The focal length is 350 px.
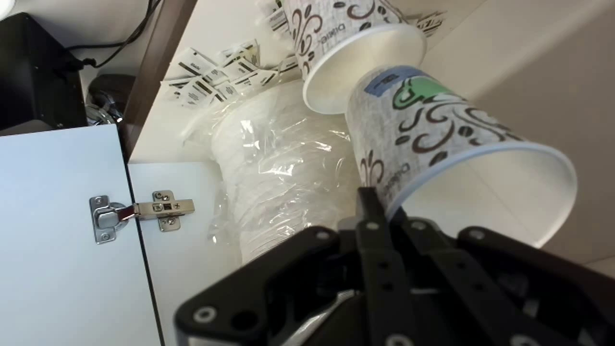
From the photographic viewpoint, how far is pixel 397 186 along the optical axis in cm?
14.2

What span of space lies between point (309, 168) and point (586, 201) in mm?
268

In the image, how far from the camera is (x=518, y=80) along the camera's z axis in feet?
1.267

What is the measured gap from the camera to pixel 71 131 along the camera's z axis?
17.06 inches

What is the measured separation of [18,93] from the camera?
82.7 cm

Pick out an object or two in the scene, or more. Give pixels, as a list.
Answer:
- held cup [422,129]

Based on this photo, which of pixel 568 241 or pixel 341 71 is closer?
pixel 341 71

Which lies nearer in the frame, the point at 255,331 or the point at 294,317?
the point at 255,331

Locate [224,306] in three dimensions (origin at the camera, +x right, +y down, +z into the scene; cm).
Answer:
(-2.1, 3.3, 8.7)

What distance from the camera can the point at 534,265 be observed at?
10.3 centimetres

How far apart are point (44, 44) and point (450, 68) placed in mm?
1020

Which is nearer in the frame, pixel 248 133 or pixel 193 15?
pixel 193 15

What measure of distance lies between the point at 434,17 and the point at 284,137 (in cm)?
22.2

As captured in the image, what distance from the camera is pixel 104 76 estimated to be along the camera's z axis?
45.09 inches

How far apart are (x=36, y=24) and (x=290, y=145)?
3.167 feet

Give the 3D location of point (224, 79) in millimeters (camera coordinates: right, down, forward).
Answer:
(-88, -98, 364)

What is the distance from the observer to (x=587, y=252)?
33.9 cm

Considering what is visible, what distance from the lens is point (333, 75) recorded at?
22.5 centimetres
